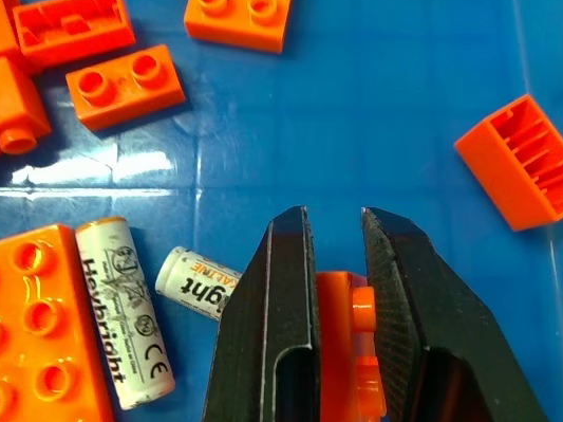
(1) How far does the large orange plate at pixel (18,348) lie from the point of view of this shot?
1. 0.101 m
2. 0.047 m
Solution: 1.
(2) Estimate how far from the lens the orange block at pixel (346,308) is.
1. 0.045 m
2. 0.088 m
3. 0.023 m
Solution: 2.
(3) Give me the depth of the longer battery at pixel (125,312).
1. 0.106 m
2. 0.220 m
Solution: 1.
(4) How far away from the viewer does the blue bin at pixel (362,133) sit?
1. 0.075 m
2. 0.043 m
3. 0.133 m
Solution: 3.
(5) Estimate the distance from the camera to point (230,110).
1. 0.082 m
2. 0.131 m
Solution: 2.
(6) Is point (380,362) farther from the camera than point (34,224), or is it the other way around?
1. point (380,362)
2. point (34,224)
Solution: 2.
(7) Could you work out the distance between the shorter battery at pixel (198,282) and the large orange plate at pixel (18,348)?
1. 0.140 m
2. 0.046 m
3. 0.080 m
Solution: 2.
(8) Could you work out the distance between point (34,224) and the longer battery at pixel (125,312)?
1. 0.020 m
2. 0.041 m
3. 0.084 m
4. 0.173 m
Solution: 2.
